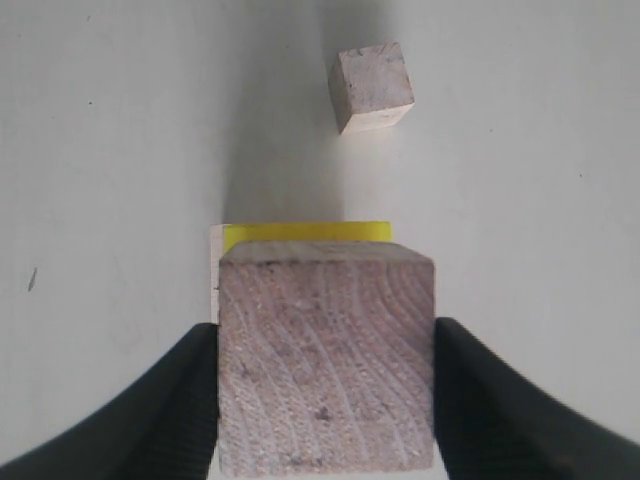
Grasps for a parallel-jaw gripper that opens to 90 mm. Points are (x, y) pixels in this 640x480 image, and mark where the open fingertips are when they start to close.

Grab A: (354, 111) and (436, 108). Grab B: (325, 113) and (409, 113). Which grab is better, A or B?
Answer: B

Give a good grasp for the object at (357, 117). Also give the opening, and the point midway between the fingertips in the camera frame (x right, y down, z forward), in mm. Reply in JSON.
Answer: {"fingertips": [[306, 104], [419, 86]], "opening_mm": 76, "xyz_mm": [30, -82, 321]}

